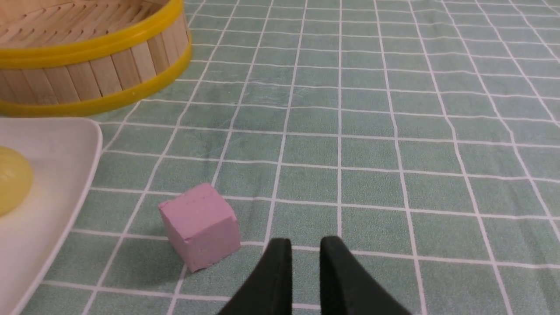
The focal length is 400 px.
**which one closer to camera, pixel 490,172 or pixel 69,295?**
Pixel 69,295.

**What's the range from the camera to pixel 85,220?**
Roughly 28.5 cm.

**Give me the range from the camera to pixel 413,50.**
Roughly 48.1 cm.

**How far away from the viewer does pixel 363,189 sit?**
Roughly 30.6 cm.

**Depth of pixel 262,96 from the viewer?**
Roughly 40.5 cm.

**What is the depth value of pixel 358,137?**
Roughly 35.4 cm.

